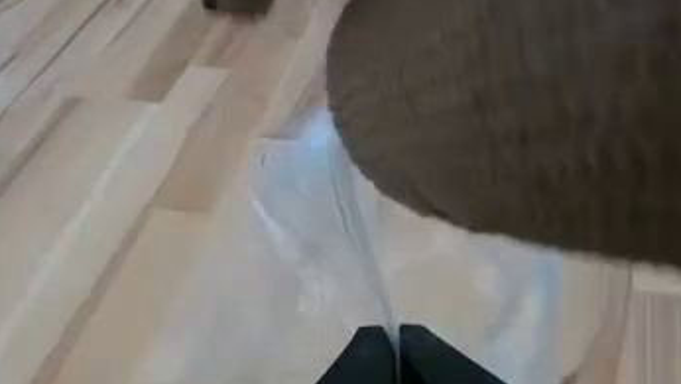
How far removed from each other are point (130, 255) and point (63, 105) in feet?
0.61

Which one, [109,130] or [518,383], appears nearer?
[518,383]

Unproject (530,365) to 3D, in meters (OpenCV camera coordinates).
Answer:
(0.102, 0.094, 0.339)

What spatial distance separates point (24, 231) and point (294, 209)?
187 mm

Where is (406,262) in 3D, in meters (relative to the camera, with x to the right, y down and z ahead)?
(0.040, 0.044, 0.392)

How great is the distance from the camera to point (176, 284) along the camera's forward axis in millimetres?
389

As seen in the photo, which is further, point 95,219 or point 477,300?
point 95,219

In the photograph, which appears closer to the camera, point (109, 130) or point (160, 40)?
point (109, 130)

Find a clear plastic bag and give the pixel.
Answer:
(331, 223)

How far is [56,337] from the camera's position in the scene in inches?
14.40

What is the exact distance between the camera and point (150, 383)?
0.34 m

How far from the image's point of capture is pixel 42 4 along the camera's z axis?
2.109 feet

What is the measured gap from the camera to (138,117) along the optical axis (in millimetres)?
507

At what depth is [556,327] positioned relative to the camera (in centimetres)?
35.5

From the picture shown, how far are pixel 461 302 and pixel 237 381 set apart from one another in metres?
0.14

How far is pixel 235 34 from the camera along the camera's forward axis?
584mm

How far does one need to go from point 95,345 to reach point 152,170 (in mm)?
147

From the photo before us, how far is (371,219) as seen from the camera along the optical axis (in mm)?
419
